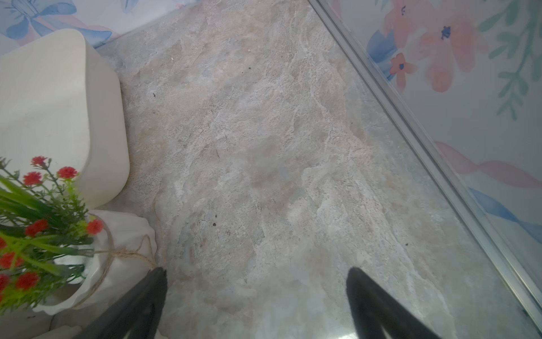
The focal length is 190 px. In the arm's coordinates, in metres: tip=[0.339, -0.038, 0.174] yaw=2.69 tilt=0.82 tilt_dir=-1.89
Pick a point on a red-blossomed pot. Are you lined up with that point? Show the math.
Red-blossomed pot: pixel (128, 227)
Spot straight below the gripper: (277, 256)
Offset right in the image ≈ -0.177 m
Offset up in the image ≈ 0.031 m
Image right, in the arm's axes = (cos(yaw), sin(yaw)) = (cos(2.69), sin(2.69)) = (-0.900, 0.436)
Image up, in the arm's axes = (-sin(yaw), cos(yaw)) = (-0.436, -0.900)
Move = offset right × image right + offset up × image up = -0.177 × (-0.900, 0.436) + 0.031 × (-0.436, -0.900) = (0.146, -0.105) m
Goal = tip + move = (0.339, -0.038) + (0.146, -0.105) = (0.485, -0.143) m
Length of the move = √(0.146² + (-0.105)²) = 0.180 m
Lined up (within 0.02 m)? 0.180 ≥ 0.02, so no
